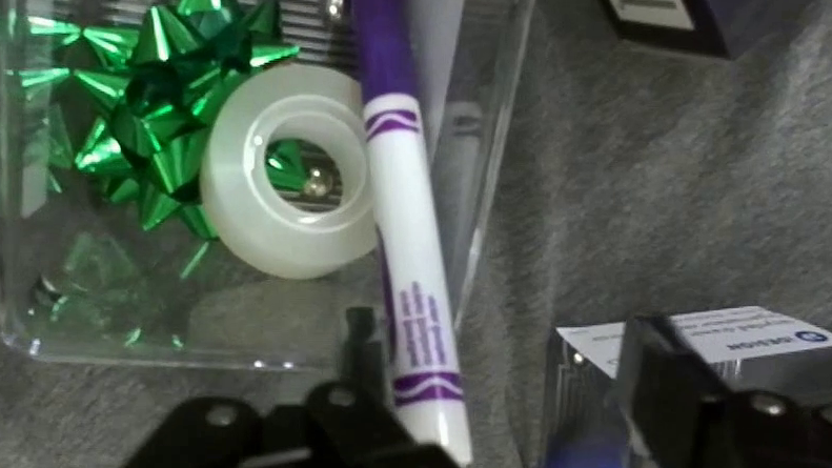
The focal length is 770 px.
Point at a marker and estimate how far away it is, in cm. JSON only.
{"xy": [410, 228], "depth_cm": 17.4}
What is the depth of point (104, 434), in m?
0.259
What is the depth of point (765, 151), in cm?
26.8
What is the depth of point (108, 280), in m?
0.241
